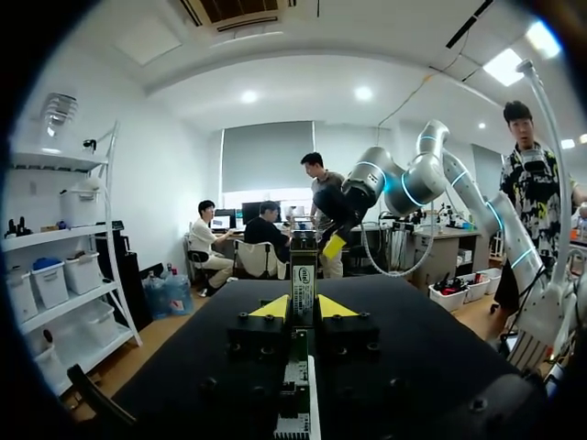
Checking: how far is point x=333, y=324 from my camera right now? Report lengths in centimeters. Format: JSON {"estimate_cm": 7.8}
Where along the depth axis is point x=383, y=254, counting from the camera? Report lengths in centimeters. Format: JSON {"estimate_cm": 264.7}
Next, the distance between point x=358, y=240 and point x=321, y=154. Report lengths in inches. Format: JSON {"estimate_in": 59.5}
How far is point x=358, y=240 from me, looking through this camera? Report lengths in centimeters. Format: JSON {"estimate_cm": 280.1}
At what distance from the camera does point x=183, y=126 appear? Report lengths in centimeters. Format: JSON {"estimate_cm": 231.4}
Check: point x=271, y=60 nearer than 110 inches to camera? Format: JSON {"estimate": true}
